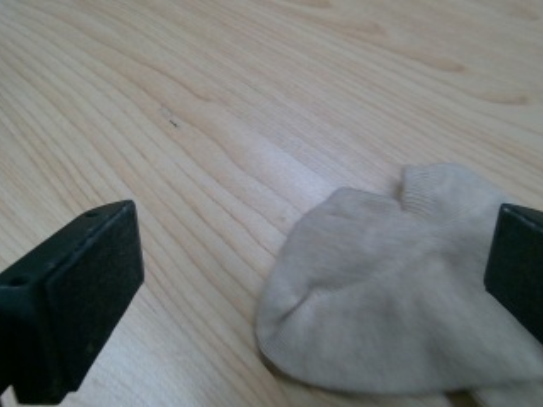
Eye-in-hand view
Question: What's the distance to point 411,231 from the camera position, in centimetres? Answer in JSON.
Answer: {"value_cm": 14.1}

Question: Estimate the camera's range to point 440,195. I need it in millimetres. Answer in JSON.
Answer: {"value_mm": 149}

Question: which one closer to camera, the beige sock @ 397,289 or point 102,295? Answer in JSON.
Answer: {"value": "point 102,295"}

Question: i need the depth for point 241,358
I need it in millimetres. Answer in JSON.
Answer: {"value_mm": 130}

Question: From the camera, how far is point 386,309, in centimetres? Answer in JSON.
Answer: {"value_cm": 12.5}

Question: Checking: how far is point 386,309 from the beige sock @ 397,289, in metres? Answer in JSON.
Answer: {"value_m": 0.009}

